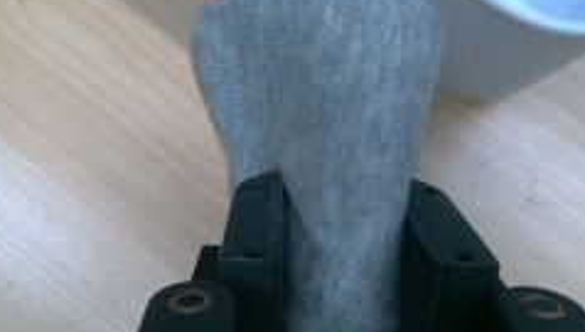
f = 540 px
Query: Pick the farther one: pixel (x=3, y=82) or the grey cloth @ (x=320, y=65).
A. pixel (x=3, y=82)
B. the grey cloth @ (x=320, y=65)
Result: A. pixel (x=3, y=82)
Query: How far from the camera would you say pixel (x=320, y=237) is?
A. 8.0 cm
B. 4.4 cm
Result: A. 8.0 cm
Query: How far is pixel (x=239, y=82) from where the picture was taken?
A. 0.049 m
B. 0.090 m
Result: B. 0.090 m
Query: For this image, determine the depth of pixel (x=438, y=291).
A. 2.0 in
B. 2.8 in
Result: B. 2.8 in
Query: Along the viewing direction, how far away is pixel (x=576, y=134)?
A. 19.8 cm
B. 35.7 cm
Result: A. 19.8 cm
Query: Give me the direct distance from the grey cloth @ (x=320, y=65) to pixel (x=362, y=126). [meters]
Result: 0.011 m
